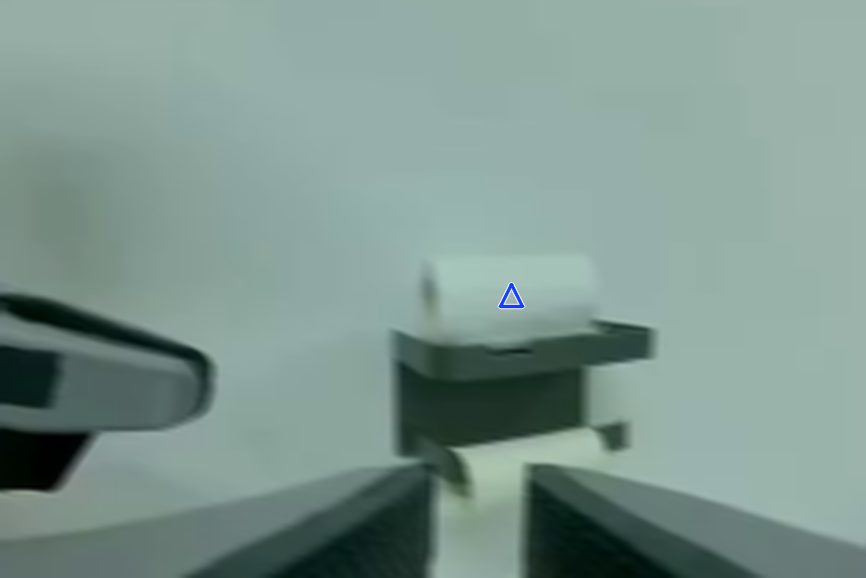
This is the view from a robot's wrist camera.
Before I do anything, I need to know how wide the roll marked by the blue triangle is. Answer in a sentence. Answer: Width-wise, the roll marked by the blue triangle comes in at 2.2 in.
